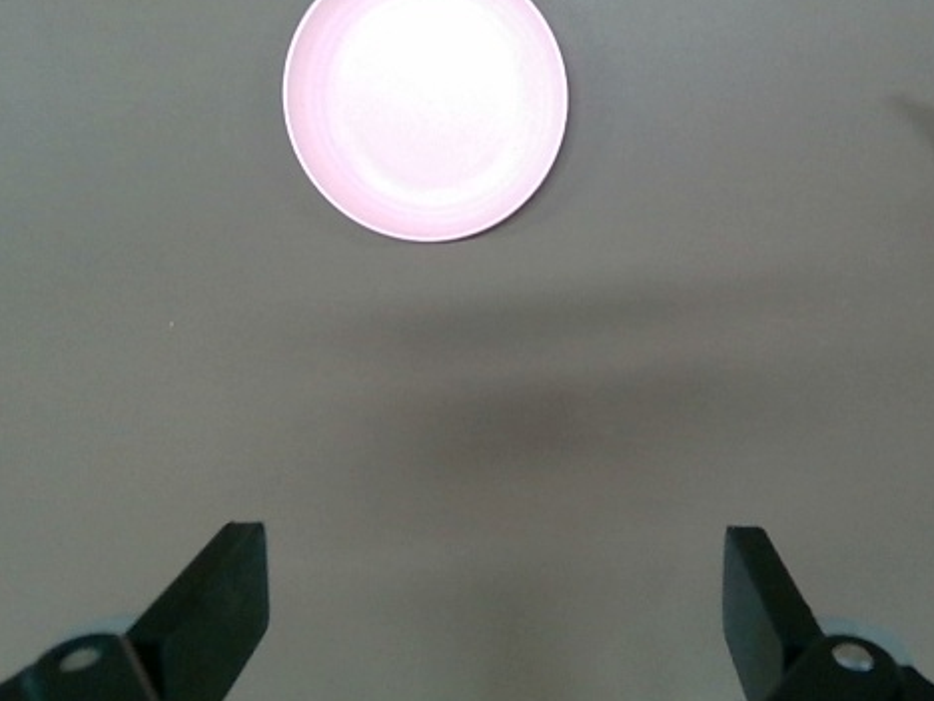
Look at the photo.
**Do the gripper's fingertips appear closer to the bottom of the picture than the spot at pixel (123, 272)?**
Yes

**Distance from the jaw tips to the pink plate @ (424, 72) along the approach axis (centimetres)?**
39.9 centimetres

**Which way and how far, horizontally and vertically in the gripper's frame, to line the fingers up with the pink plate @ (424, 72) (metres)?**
Left 0.078 metres; up 0.154 metres

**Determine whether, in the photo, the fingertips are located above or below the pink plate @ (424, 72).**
Below

